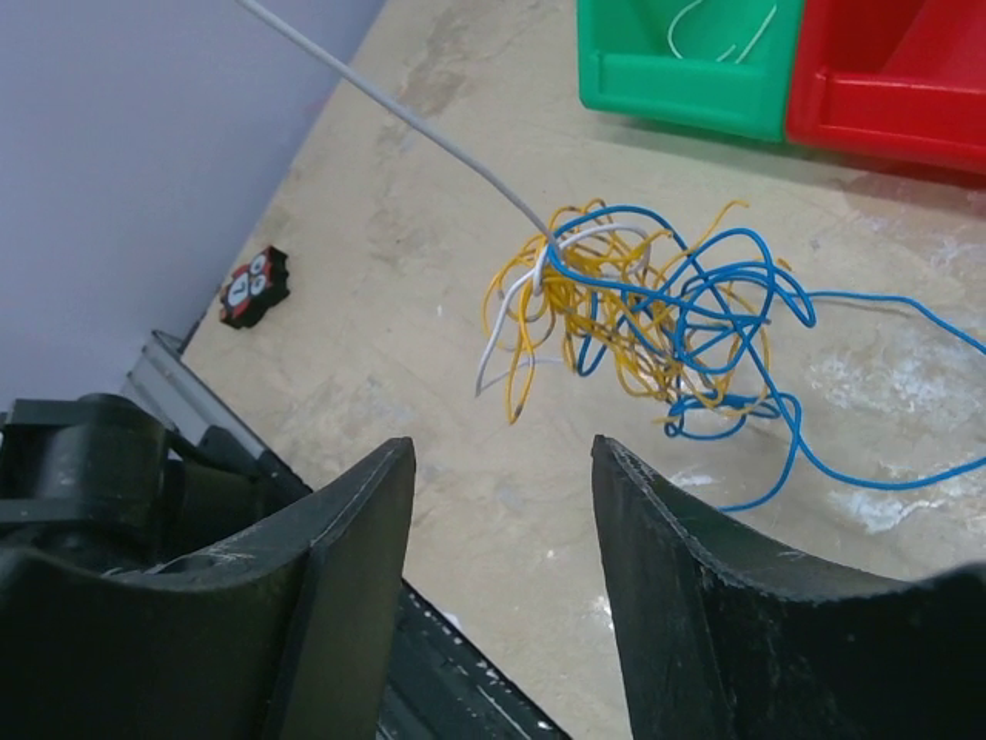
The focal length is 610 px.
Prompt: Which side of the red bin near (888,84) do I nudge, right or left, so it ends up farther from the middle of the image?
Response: left

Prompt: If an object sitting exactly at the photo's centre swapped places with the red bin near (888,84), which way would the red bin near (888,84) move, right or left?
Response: left

